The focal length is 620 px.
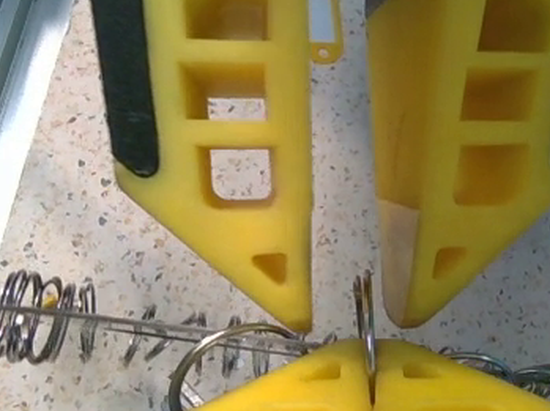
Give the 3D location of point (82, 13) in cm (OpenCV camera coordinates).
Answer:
(-8.8, -8.9, 29.0)

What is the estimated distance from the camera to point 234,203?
8.9 centimetres

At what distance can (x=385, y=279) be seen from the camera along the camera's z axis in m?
0.110

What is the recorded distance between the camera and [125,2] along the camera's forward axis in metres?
0.075

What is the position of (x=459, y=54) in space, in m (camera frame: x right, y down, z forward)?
(0.025, -0.020, 0.079)

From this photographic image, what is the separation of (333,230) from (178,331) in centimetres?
7.8

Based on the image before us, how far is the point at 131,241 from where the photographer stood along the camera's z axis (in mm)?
263

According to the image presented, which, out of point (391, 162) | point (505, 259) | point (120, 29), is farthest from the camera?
point (505, 259)

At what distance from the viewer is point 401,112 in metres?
0.100

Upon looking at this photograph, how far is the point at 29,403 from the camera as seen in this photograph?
240mm

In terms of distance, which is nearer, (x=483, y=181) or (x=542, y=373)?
(x=483, y=181)

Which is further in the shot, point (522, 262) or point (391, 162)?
point (522, 262)

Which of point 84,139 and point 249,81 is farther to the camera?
point 84,139

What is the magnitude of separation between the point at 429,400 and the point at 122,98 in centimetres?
5.2

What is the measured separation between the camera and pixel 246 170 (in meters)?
0.283

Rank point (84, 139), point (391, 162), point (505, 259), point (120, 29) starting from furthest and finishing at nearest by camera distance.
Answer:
point (505, 259) → point (84, 139) → point (391, 162) → point (120, 29)

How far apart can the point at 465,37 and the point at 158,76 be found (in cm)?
4.0

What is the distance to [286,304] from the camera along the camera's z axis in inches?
3.68

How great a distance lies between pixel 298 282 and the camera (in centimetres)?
9.2

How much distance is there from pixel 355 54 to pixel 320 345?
14.8cm

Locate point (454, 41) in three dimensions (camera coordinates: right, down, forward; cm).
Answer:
(2.4, -2.2, 7.9)

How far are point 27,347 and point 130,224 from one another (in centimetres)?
5.7

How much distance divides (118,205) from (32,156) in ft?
0.131
